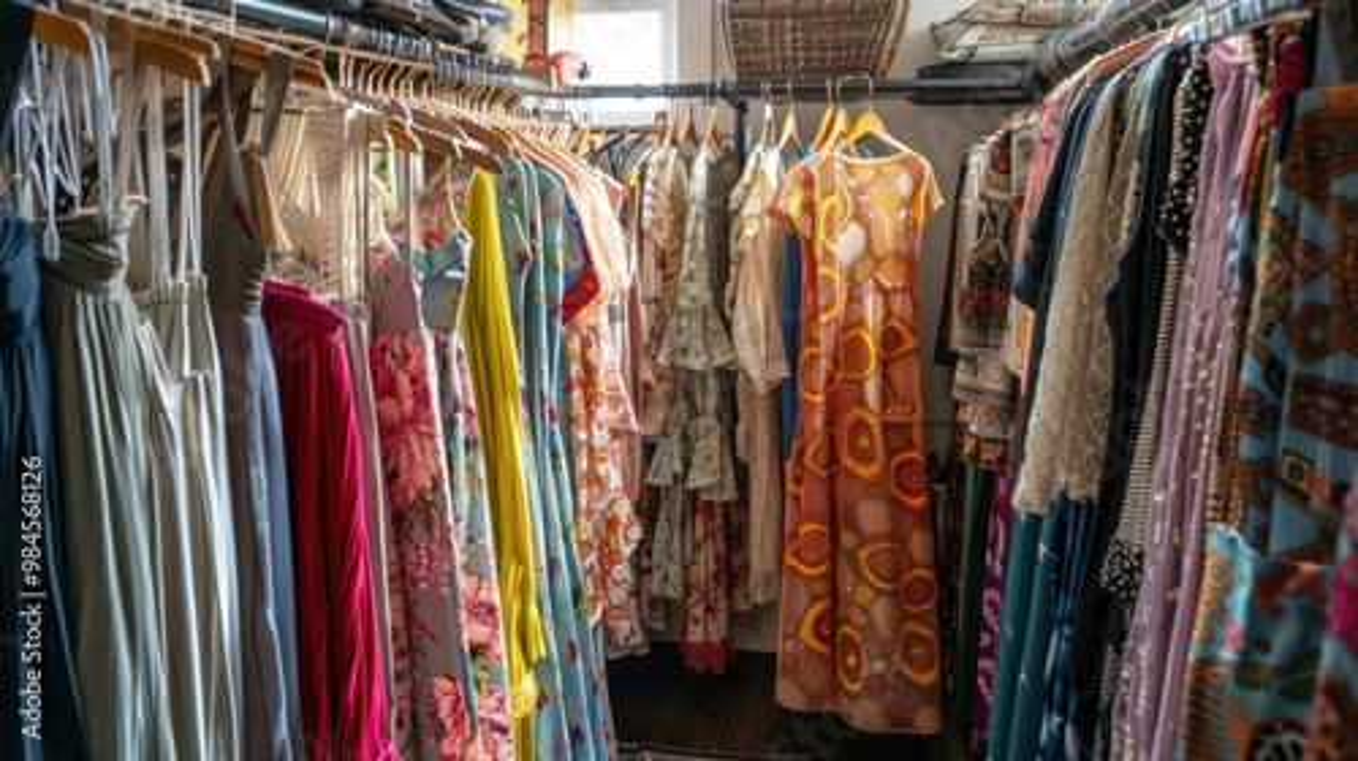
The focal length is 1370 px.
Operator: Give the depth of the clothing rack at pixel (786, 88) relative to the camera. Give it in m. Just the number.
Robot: 3.39
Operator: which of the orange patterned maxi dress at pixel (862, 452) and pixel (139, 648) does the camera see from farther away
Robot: orange patterned maxi dress at pixel (862, 452)
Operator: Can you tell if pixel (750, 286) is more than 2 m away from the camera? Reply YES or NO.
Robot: YES.
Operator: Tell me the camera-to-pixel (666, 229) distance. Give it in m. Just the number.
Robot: 3.46
